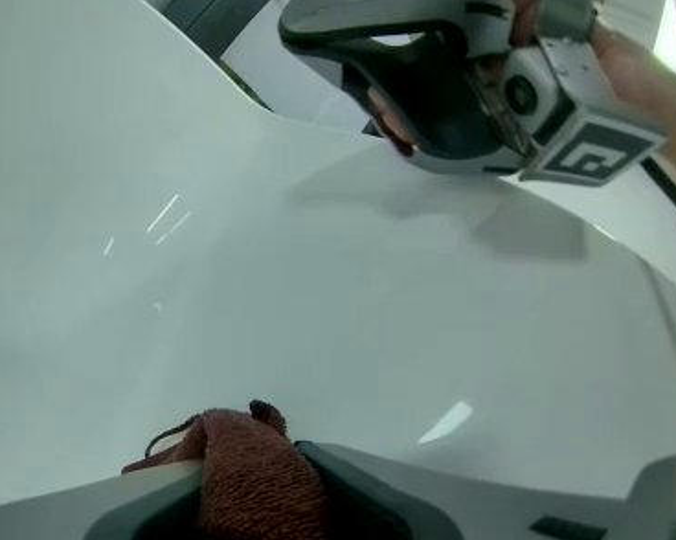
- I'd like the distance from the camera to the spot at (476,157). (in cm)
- 14.3 centimeters.
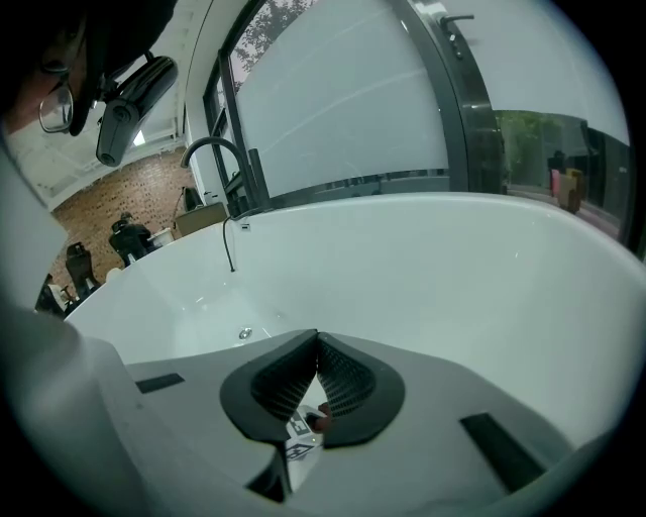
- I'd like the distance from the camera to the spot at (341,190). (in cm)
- 76.4 centimeters.
